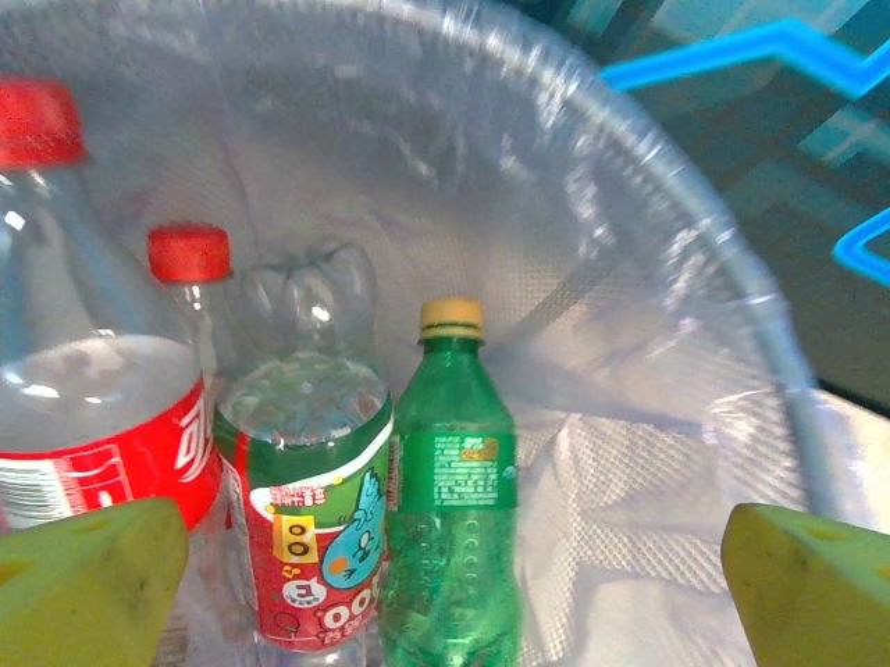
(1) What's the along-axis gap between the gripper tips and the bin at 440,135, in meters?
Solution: 0.142
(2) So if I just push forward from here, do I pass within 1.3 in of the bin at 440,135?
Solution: No
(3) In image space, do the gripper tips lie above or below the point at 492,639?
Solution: Above
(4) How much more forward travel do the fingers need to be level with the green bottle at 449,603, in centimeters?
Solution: 6.9
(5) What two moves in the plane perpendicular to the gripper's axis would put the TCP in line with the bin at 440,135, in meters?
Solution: 0.006 left, 0.047 up
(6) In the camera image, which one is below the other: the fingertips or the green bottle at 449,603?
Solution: The green bottle at 449,603
